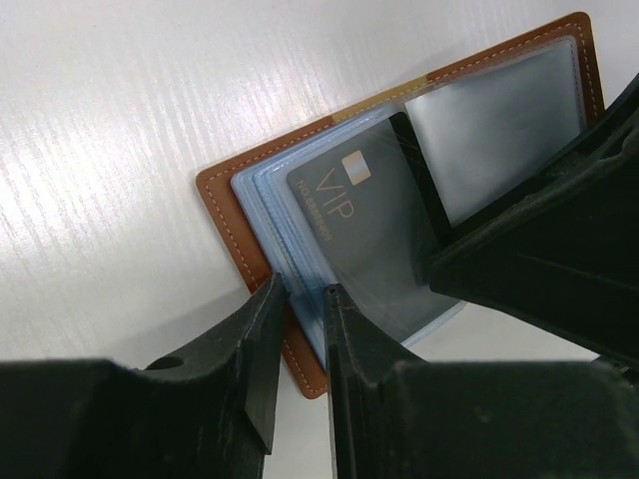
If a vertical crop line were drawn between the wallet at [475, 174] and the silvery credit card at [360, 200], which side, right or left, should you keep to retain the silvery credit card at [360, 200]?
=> Left
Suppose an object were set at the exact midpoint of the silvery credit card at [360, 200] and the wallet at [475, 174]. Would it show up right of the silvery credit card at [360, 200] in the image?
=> Yes
